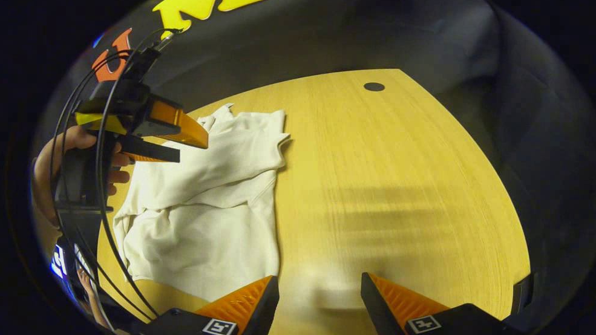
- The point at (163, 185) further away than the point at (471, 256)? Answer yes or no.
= yes
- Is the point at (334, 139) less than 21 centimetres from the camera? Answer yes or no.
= no
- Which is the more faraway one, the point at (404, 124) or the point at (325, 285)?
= point at (404, 124)
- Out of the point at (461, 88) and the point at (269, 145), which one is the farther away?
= point at (461, 88)
